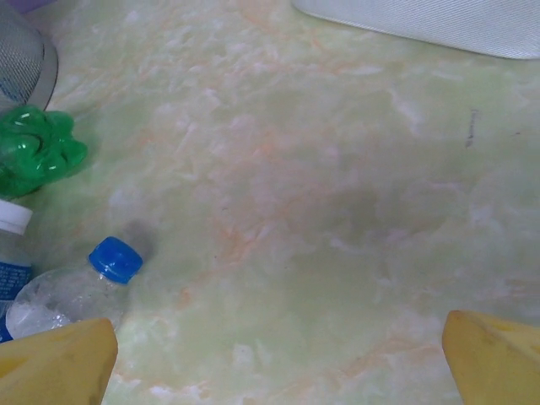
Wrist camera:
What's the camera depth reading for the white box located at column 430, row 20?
around 8.2 in
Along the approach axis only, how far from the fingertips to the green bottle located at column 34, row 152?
around 6.7 in
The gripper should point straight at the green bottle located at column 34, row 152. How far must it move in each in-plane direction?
left 7.2 in, up 0.2 in
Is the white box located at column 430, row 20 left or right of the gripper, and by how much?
right 3.9 in
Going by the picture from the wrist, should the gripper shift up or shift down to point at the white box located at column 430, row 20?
up
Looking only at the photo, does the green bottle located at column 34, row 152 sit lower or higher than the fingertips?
higher
